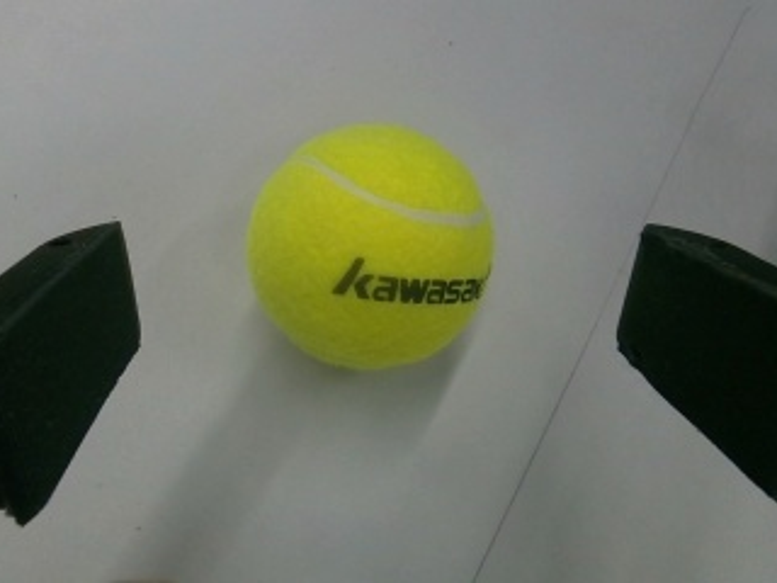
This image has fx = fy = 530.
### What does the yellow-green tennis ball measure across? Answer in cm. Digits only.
6.0

